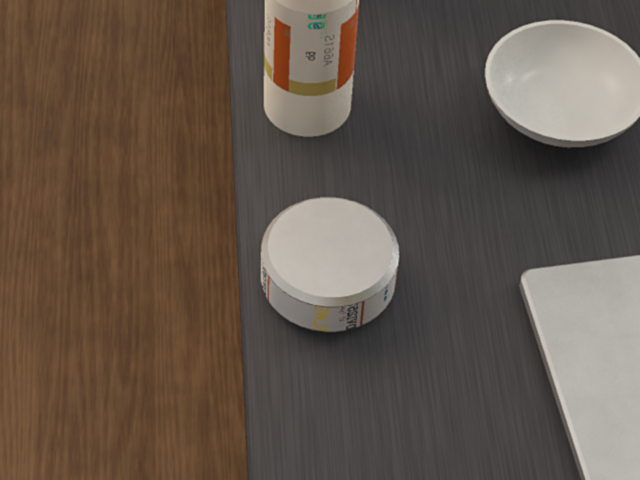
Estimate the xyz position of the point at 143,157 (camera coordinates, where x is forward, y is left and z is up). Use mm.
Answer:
(2102, 230, 107)

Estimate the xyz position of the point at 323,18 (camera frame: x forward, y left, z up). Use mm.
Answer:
(1008, -2, 138)

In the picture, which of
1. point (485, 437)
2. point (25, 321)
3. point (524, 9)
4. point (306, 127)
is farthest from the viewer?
point (25, 321)

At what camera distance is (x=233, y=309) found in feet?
6.426

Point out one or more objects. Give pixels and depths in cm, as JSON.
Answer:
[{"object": "bowl", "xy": [565, 83], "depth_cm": 112.8}]

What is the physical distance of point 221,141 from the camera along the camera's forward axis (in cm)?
212.4

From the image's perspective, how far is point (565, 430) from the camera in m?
0.956

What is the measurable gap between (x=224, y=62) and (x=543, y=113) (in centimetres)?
115.0

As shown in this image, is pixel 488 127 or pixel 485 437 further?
pixel 488 127

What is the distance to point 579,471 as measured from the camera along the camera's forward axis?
93.8cm

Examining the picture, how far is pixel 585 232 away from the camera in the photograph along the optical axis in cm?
105.2

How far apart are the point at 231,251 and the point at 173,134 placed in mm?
209

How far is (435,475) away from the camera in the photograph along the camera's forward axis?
937 millimetres

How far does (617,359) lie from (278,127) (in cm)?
28.3

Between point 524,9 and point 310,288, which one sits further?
point 524,9

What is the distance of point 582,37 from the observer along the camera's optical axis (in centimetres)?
113.0

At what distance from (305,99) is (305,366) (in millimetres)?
190

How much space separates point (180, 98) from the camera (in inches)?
85.37
